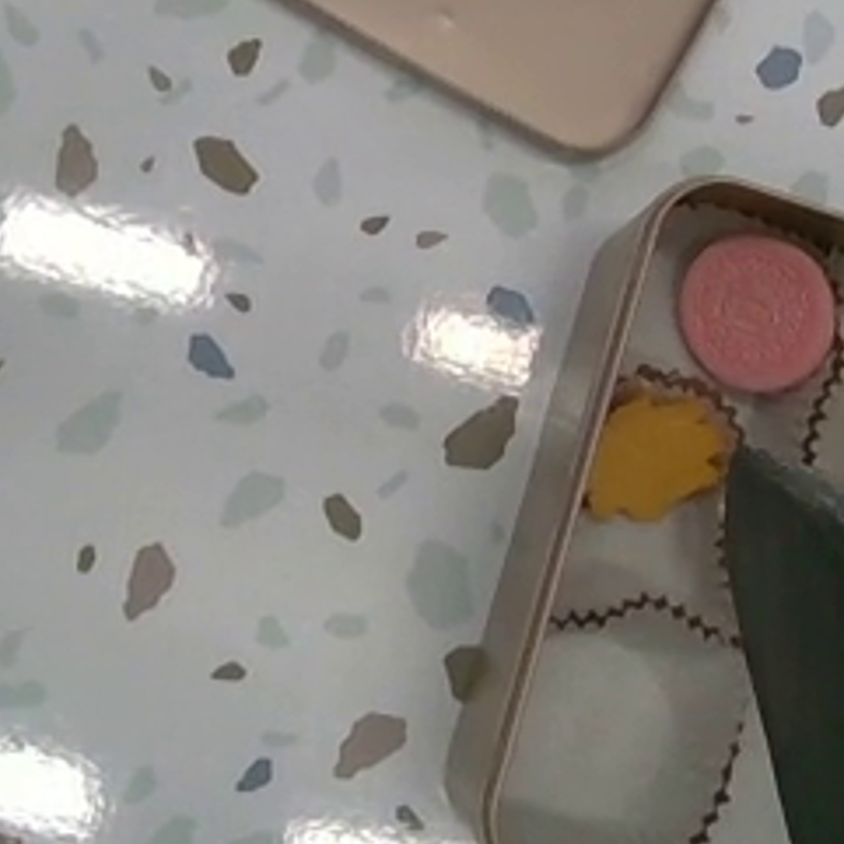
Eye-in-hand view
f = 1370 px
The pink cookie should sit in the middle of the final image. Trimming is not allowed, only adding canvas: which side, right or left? Right.
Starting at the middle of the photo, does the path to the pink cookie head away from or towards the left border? Away from.
